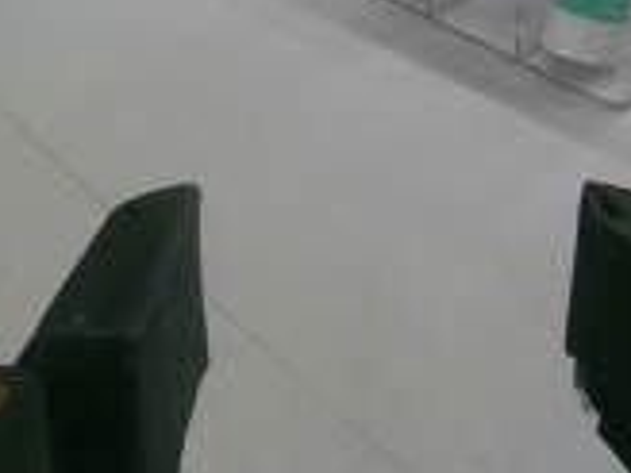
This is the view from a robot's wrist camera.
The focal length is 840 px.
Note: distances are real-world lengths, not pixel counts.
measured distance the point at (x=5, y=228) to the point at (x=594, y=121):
0.188 m
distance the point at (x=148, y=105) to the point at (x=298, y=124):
0.056 m
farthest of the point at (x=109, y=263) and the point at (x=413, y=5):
The point at (x=413, y=5)
